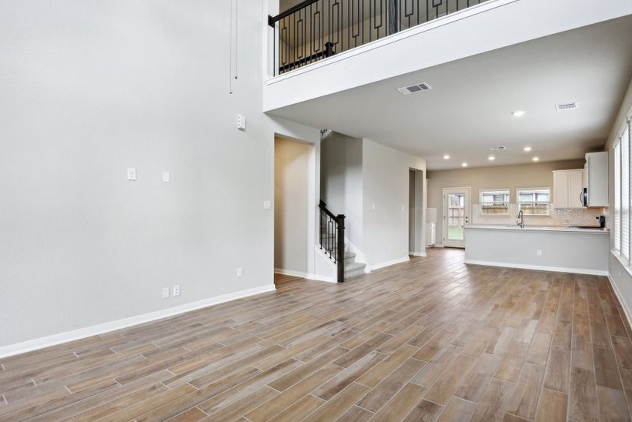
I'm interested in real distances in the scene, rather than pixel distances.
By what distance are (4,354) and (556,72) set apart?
224 inches

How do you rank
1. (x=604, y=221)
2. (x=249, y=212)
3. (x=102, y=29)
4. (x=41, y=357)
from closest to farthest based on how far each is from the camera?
(x=41, y=357) < (x=102, y=29) < (x=249, y=212) < (x=604, y=221)

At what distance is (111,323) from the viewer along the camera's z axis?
130 inches

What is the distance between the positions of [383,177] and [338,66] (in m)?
3.66

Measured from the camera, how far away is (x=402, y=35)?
3.42 meters

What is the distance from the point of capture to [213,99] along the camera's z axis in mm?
4234

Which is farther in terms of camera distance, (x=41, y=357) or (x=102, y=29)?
(x=102, y=29)

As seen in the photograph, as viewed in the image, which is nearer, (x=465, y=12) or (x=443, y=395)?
(x=443, y=395)

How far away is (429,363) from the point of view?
8.62ft

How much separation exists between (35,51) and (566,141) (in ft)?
27.7

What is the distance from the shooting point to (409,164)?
838 cm

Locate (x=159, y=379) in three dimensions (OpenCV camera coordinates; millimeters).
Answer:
(-1123, 1208, 2369)

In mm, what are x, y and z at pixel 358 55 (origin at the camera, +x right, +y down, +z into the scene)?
(483, -1771, 3784)

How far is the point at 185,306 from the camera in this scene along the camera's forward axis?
3.92 metres

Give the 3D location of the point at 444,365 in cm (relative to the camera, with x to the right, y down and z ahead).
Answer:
(101, 121, 260)

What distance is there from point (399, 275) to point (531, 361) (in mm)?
3578

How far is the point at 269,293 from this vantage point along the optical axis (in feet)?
15.8

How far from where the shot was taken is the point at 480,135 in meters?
6.20

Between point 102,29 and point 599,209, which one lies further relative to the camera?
point 599,209

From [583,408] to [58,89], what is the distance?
4703 mm

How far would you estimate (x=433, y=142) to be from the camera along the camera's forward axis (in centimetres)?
679

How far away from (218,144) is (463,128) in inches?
159

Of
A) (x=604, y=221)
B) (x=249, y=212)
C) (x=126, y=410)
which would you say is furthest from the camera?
(x=604, y=221)
